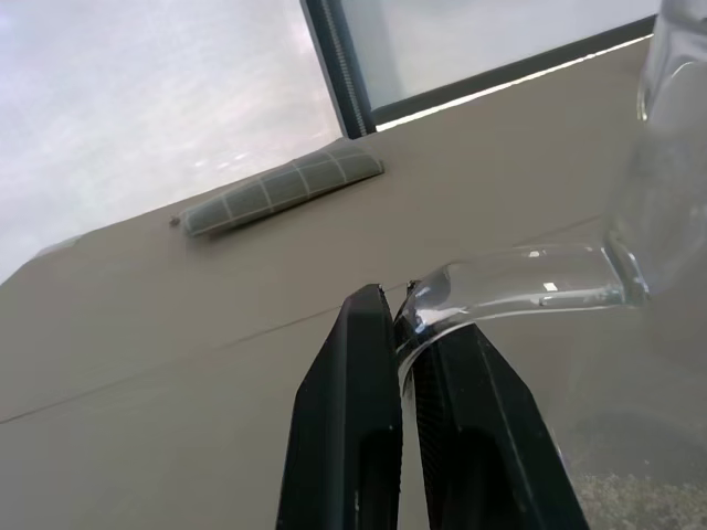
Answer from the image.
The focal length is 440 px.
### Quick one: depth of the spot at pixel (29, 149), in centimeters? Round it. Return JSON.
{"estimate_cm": 70}

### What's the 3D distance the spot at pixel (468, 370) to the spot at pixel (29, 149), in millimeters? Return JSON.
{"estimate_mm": 861}

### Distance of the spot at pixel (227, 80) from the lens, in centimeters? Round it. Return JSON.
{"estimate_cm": 73}

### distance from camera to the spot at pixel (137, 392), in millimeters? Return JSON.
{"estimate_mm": 246}

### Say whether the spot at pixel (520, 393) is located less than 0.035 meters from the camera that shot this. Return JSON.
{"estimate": false}

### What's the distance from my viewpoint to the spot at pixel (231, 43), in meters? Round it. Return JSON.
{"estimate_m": 0.71}

